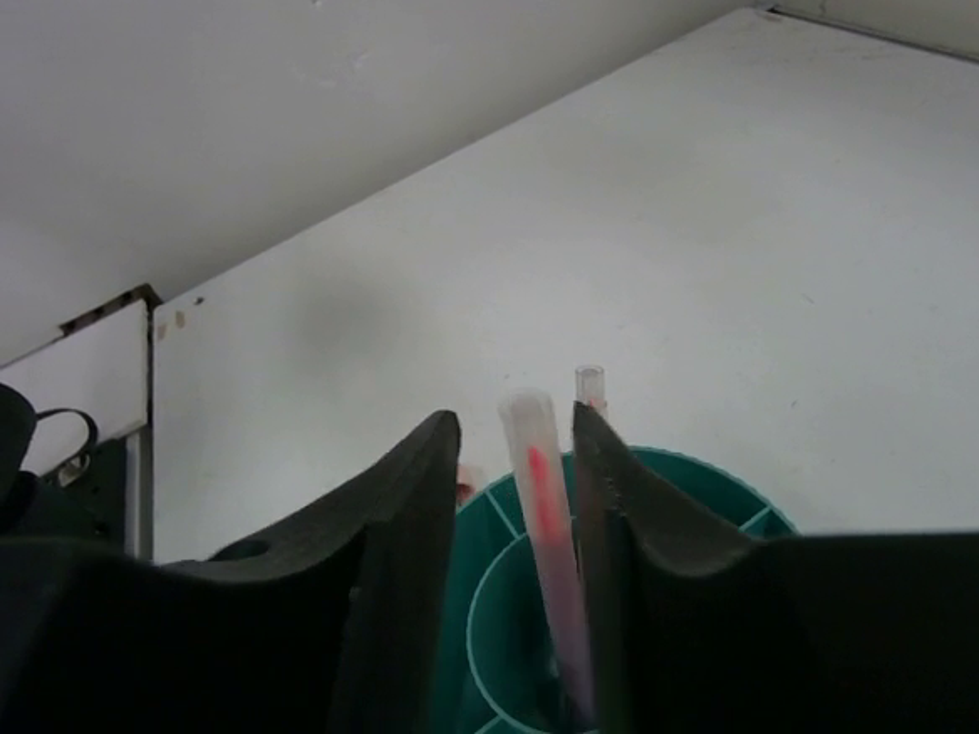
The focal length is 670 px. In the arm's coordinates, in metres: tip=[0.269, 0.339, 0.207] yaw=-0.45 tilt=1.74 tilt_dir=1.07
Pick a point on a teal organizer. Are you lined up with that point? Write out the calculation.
Teal organizer: pixel (497, 699)
Going straight down, the gripper lands at: (648, 723)
Offset right in the picture: about -0.029 m
Offset up in the picture: about -0.027 m (measured parallel to the ground, though from here the point appears above the landing spot)
Picture right, in the arm's axes = (cos(yaw), sin(yaw)) = (cos(-0.45), sin(-0.45)) = (0.900, -0.435)
Picture up, in the arm's axes = (-sin(yaw), cos(yaw)) = (0.435, 0.900)
Move = offset right * picture right + offset up * picture up = -0.029 * (0.900, -0.435) + (-0.027) * (0.435, 0.900) = (-0.038, -0.012) m
Goal = tip + move = (0.269, 0.339) + (-0.038, -0.012) = (0.231, 0.327) m
Distance to move = sqrt((-0.038)^2 + (-0.012)^2) = 0.040 m
Lined up (within 0.02 m)? 0.040 >= 0.02, so no
